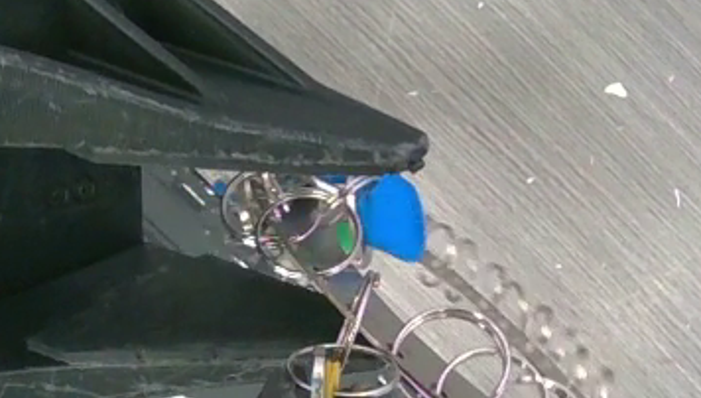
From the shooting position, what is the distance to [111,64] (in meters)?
0.173

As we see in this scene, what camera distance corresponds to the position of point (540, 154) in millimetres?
461

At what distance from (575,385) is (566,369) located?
1.1cm

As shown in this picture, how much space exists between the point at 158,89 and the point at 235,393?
36.6 cm

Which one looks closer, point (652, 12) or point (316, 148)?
point (316, 148)

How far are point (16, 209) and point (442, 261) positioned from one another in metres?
0.320

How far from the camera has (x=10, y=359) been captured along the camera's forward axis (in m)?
0.162

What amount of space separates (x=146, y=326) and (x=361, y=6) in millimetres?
324

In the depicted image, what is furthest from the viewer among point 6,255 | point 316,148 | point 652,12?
point 652,12

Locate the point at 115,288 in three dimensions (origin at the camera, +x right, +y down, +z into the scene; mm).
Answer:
(-53, 20, 189)

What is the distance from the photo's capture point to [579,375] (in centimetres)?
47.2

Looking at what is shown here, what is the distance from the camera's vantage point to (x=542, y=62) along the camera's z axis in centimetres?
45.6

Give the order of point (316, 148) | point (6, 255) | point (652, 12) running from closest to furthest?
point (316, 148)
point (6, 255)
point (652, 12)

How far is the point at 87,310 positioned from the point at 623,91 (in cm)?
34.6

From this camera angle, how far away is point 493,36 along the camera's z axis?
45.8 cm

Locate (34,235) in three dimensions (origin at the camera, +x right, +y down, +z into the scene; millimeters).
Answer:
(-69, 8, 186)

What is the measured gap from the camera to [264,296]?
0.187m

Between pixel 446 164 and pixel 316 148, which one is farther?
pixel 446 164

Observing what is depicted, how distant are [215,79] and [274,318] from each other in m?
0.050

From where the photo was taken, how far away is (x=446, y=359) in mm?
485

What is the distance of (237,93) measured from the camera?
0.545 ft

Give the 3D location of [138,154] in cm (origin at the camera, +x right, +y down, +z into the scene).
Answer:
(-3.7, -0.7, 15.1)

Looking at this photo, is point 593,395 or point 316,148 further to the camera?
point 593,395
